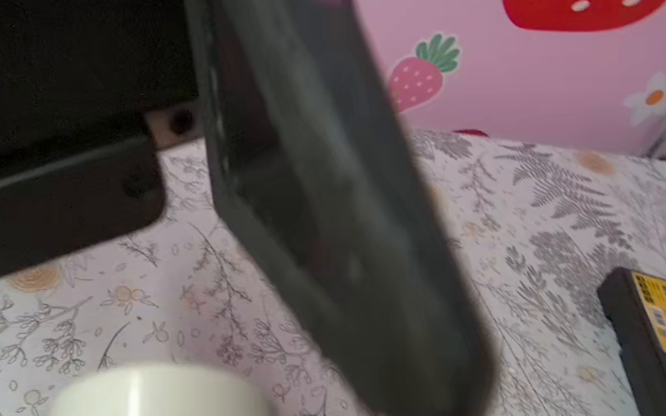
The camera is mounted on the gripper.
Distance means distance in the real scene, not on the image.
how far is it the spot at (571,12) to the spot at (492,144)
A string stretched from the spot at (571,12) to the spot at (492,144) would measure 150 millimetres.
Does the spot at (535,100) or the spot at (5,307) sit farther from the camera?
Between the spot at (535,100) and the spot at (5,307), the object deeper in the scene is the spot at (535,100).
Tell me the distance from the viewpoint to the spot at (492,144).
The depth of the spot at (492,144) is 678 millimetres.
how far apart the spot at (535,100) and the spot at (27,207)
The Euclidean distance from the spot at (535,100) to the spot at (27,207) measures 723 millimetres.
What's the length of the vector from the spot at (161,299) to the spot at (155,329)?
Measured point to point, the spot at (161,299) and the spot at (155,329) are 25 millimetres apart.
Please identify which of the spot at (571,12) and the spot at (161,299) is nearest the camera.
Checking the spot at (571,12) against the spot at (161,299), the one with less depth is the spot at (161,299).
